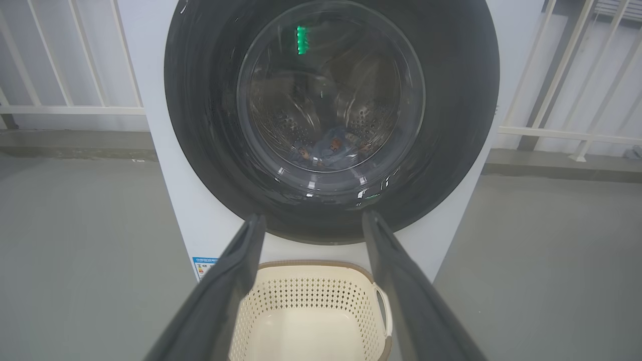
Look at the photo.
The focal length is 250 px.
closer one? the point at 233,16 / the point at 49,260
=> the point at 233,16
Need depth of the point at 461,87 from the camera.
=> 34.9 cm
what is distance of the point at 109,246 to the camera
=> 70.4 cm
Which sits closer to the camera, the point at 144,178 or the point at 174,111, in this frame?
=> the point at 174,111
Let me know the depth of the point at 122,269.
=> 64.0 cm
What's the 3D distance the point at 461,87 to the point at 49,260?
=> 106.5 cm
